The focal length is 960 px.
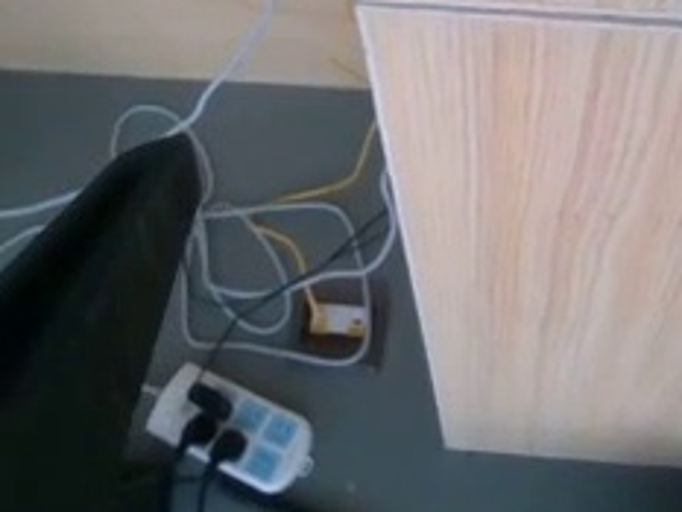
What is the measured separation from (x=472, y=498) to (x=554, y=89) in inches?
27.07

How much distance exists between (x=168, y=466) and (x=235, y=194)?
310 mm

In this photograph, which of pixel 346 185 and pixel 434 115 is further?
pixel 346 185

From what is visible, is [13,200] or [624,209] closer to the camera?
[624,209]

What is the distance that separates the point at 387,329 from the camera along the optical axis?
107.7 centimetres

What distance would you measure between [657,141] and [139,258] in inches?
13.56

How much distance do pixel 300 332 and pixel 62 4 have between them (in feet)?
1.474

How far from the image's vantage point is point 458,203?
1.610 feet

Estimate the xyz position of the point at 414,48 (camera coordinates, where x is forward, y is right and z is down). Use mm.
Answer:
(378, 30, -82)

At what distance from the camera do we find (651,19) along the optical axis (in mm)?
340

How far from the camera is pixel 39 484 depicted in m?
0.093

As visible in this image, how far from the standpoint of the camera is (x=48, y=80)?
124.5 centimetres

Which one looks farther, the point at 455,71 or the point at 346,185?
the point at 346,185

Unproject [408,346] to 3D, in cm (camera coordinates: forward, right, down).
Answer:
(107.2, 7.9, 9.7)

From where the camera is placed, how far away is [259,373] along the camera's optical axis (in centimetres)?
107.6

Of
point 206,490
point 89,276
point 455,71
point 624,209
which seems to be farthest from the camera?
point 206,490

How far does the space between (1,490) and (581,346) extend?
1.993ft

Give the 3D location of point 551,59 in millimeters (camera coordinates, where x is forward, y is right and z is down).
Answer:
(372, 84, -78)

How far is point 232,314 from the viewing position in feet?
3.606

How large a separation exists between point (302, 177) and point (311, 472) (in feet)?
1.102

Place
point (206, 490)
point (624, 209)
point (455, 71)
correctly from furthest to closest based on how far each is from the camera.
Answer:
point (206, 490) > point (624, 209) > point (455, 71)

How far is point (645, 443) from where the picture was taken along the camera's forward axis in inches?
34.66

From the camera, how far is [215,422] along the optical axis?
104.0cm
